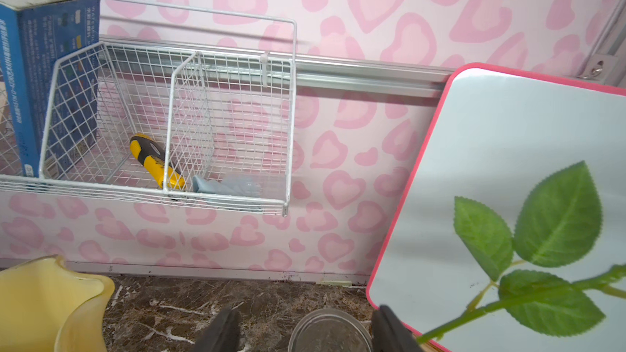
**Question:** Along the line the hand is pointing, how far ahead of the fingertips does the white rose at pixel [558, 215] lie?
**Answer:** 5.6 cm.

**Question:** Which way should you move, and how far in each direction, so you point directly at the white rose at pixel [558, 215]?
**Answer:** 14.6 cm right and 0.9 cm up.

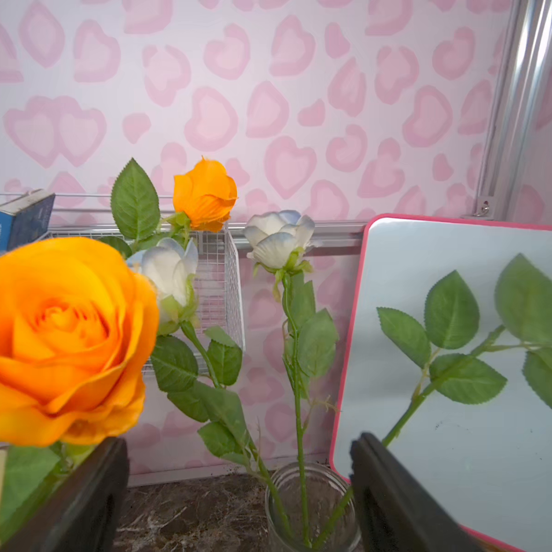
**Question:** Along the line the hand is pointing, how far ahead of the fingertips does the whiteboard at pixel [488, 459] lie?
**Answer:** 17.8 cm.

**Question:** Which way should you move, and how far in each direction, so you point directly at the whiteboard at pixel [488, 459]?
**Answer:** 30.2 cm right and 25.8 cm down.

